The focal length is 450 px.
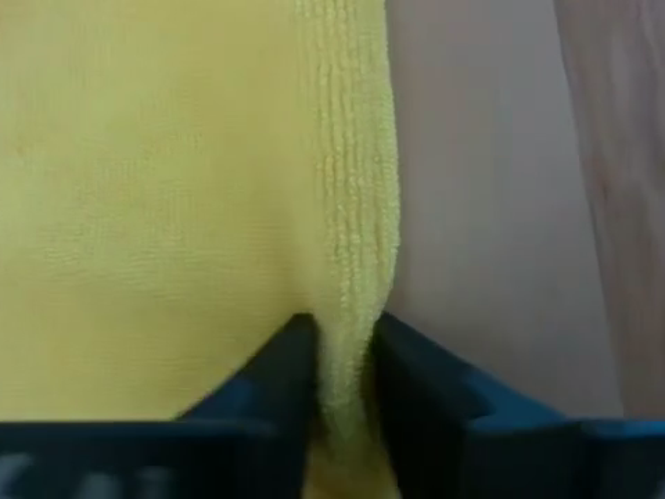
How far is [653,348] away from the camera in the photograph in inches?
3.70

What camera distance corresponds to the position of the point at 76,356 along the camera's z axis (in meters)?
0.125

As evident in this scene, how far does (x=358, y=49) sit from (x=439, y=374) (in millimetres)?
80

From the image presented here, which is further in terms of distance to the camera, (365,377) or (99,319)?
(99,319)

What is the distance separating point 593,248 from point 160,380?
0.109 meters

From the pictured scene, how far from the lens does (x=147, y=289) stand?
0.396 feet

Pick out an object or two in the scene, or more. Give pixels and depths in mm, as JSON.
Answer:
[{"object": "towel", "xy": [125, 180], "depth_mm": 126}]

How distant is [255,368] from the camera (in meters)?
0.074

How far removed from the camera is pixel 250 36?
0.120 metres

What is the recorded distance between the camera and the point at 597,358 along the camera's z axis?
96 mm

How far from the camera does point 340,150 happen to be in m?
0.110

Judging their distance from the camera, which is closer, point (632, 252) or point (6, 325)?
point (632, 252)

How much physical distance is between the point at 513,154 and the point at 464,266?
0.087ft

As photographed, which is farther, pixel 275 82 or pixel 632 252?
pixel 275 82

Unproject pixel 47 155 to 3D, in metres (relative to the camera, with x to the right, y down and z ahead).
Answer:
(-0.088, -0.029, 0.131)

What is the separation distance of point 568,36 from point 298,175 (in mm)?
66

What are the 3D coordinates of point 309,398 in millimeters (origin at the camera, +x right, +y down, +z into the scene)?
(-5, 29, 86)

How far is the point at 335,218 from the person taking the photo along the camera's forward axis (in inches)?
4.29
